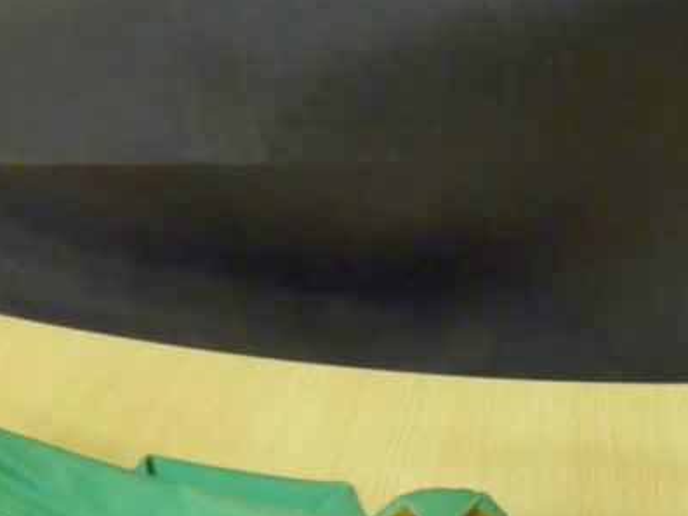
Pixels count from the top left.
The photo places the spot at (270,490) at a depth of 33cm.
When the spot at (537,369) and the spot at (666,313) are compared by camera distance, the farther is the spot at (537,369).
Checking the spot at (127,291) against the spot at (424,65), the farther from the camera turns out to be the spot at (127,291).
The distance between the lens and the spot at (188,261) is 45cm.
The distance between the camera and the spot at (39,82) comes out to 37cm.
